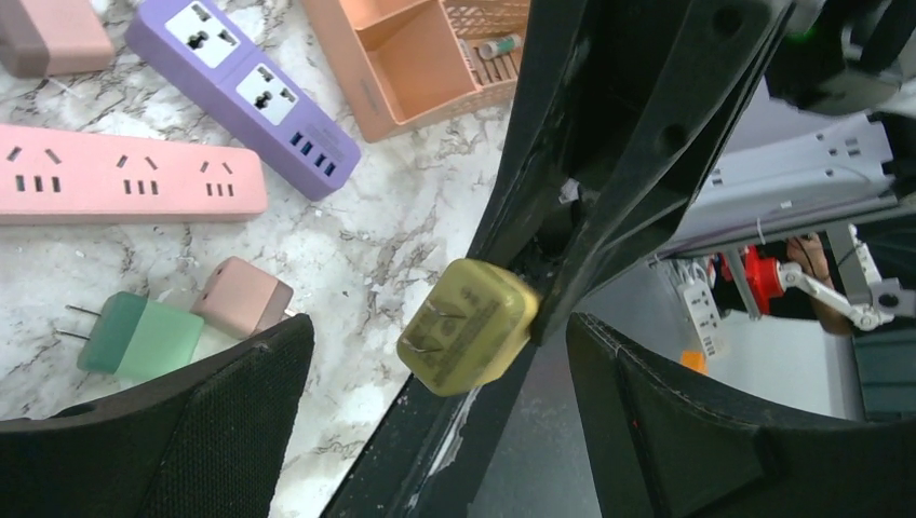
Question: Would the purple power strip get closer to the centre if the camera's view shifted left?
A: yes
B: no
Answer: A

Question: As the camera sees it, on which side, right or left, is the yellow plug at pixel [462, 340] free to be touched without a sideways swipe also catching the purple power strip?
A: left
B: right
Answer: B

